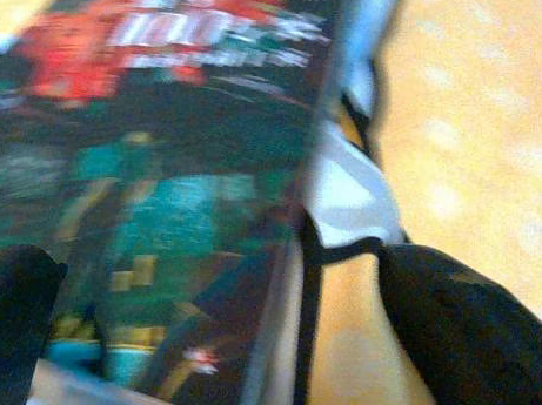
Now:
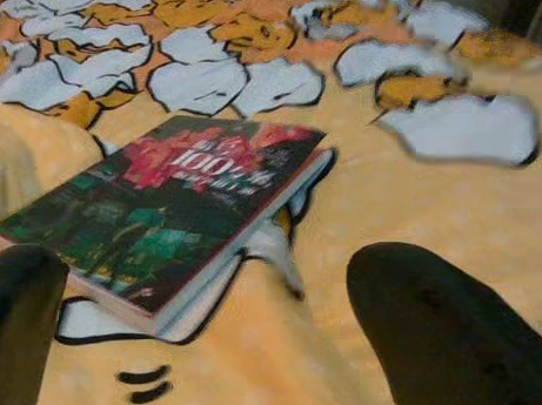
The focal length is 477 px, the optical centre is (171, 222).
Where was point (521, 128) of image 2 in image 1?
out of view
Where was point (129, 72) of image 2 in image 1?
out of view
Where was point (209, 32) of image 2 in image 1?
out of view
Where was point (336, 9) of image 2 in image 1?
out of view
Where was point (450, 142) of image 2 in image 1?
out of view
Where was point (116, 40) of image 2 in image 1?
out of view
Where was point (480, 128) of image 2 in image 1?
out of view
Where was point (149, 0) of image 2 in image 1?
out of view
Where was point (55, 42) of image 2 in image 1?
out of view
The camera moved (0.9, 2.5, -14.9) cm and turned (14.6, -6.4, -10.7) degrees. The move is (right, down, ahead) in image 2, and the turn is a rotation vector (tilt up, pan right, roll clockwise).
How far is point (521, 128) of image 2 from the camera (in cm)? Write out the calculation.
Match in image 1: out of view, so can't triangulate
Depth by eye ≈ 37.4 cm
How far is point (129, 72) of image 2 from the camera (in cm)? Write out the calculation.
Match in image 1: out of view, so can't triangulate
Depth by eye ≈ 51.9 cm
